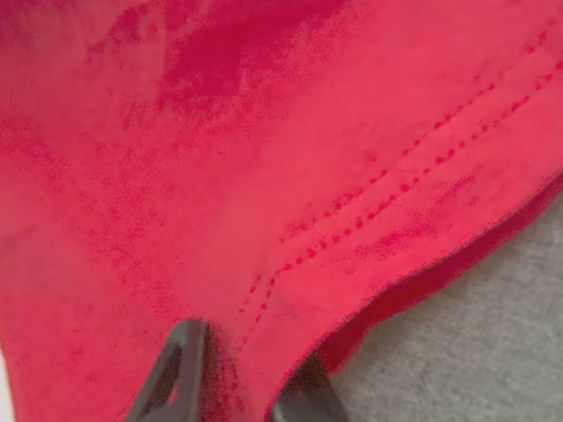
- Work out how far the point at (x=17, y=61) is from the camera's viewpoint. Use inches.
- ~6.0 inches
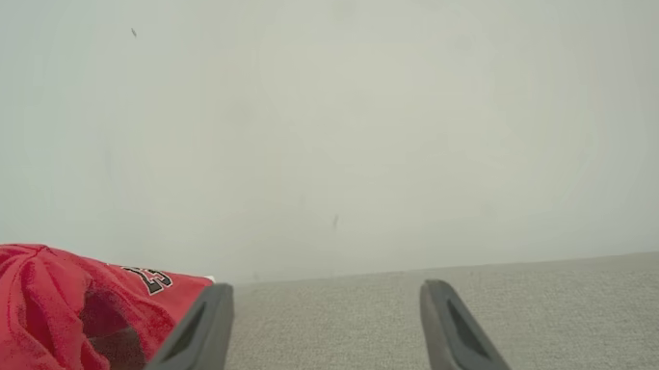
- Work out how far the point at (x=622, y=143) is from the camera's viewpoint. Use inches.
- ~19.5 inches
